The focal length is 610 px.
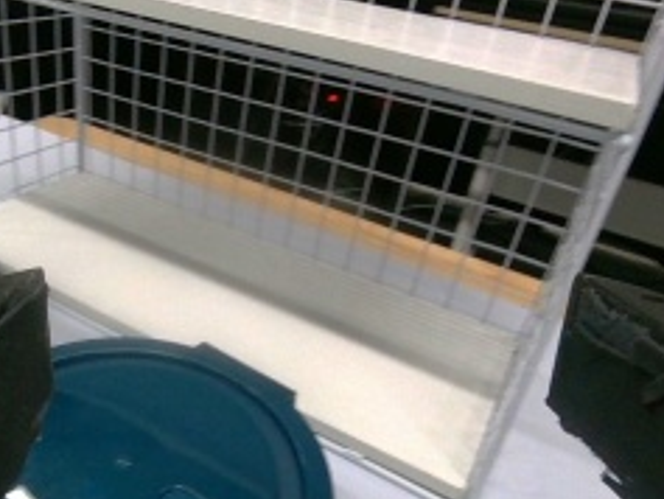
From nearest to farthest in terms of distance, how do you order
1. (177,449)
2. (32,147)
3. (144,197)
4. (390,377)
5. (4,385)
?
(4,385), (177,449), (390,377), (144,197), (32,147)

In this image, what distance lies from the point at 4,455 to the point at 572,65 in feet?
0.879

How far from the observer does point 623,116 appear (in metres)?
0.215

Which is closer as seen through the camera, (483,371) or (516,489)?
(516,489)

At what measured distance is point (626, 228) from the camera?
1.835 metres

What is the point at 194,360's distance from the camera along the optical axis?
0.832 feet

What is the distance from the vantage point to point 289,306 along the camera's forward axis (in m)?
0.405

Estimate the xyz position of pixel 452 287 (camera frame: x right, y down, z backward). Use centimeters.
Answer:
(8.7, 2.9, -47.0)

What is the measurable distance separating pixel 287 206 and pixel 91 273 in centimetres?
21.4

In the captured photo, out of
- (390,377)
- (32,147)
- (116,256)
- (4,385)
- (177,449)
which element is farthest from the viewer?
(32,147)

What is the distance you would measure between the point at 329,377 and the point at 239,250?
146mm

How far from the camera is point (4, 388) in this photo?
0.072 metres

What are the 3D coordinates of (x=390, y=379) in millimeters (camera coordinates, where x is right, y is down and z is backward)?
(33, 76, -360)

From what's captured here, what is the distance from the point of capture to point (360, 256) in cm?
50.0

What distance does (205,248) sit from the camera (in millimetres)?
454

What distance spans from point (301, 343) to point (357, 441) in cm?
8.0

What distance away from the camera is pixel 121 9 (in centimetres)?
27.4

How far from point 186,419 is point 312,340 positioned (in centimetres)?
16.0

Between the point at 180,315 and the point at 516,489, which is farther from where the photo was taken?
the point at 180,315

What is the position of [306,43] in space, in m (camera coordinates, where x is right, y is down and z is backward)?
(-0.011, -0.082, -0.248)

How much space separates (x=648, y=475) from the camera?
0.265ft

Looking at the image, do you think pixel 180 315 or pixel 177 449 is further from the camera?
pixel 180 315

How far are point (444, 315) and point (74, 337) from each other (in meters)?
0.247
